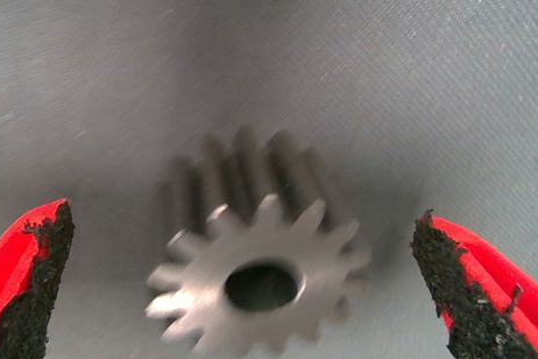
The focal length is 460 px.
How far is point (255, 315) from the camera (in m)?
0.087
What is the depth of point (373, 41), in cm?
9.5
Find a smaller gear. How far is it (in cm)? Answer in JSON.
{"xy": [259, 269], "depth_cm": 8.6}
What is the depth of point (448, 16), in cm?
9.4
